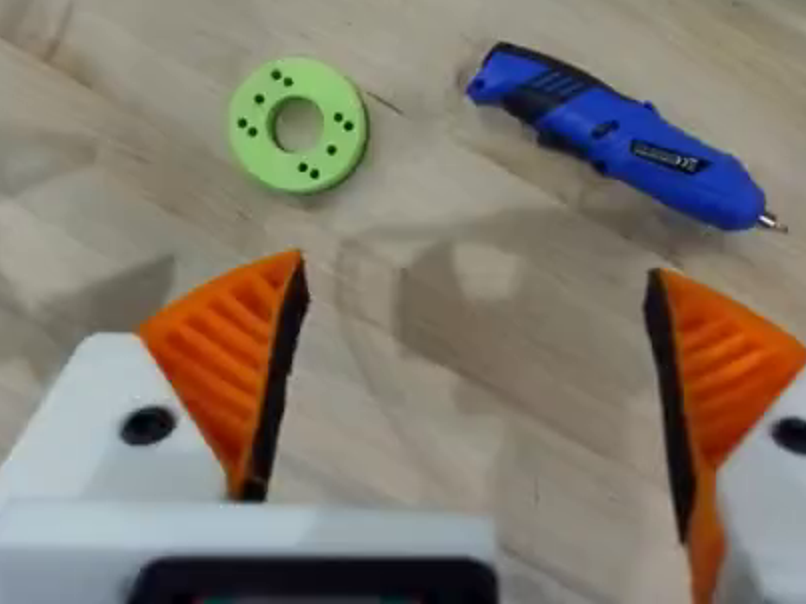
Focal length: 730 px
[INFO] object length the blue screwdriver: 200 millimeters
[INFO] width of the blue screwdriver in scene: 52 millimeters
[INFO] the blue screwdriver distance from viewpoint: 459 millimeters
